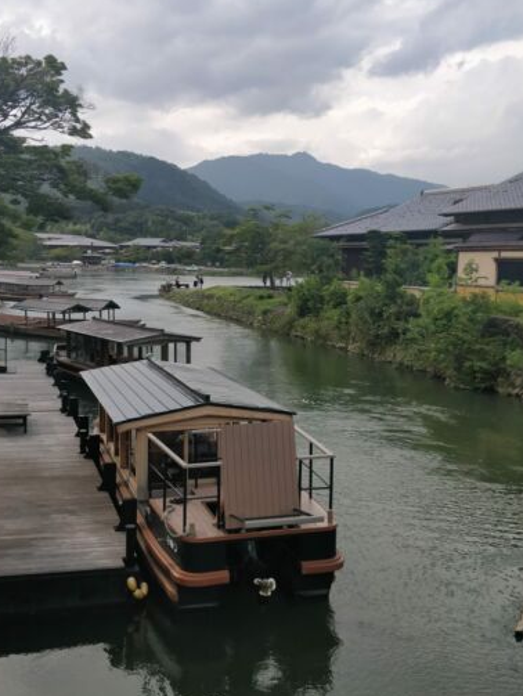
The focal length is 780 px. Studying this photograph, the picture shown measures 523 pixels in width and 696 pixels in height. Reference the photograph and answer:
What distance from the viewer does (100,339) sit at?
2910 centimetres

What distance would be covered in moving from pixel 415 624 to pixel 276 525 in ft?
8.75

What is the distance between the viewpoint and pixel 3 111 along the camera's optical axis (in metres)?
27.9

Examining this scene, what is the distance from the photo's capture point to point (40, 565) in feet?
37.4

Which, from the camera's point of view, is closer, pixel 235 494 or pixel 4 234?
pixel 235 494

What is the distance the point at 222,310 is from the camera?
61.9 meters

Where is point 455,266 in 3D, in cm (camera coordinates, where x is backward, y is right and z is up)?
(-4215, 1036, 435)

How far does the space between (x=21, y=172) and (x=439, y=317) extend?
18557 mm

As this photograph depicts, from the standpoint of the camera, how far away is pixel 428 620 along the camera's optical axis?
11953 millimetres

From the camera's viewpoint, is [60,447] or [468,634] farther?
[60,447]

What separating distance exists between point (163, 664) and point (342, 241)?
47.7 meters

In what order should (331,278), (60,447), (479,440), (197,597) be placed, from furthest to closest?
(331,278)
(479,440)
(60,447)
(197,597)

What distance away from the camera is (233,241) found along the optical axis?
7807cm

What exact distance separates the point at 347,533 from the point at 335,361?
23909mm

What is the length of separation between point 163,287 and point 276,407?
2623 inches

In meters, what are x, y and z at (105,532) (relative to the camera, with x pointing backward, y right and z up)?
(-12.77, -2.57, -3.03)

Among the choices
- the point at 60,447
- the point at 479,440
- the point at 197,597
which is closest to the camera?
the point at 197,597

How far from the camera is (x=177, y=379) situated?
14.8 m

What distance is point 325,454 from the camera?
12376 mm

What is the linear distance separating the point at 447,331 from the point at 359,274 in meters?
17.8

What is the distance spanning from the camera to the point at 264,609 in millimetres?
11904

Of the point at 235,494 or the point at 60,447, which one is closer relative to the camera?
the point at 235,494

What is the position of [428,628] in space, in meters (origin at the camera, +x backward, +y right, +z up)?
(-11.69, 2.47, -4.18)
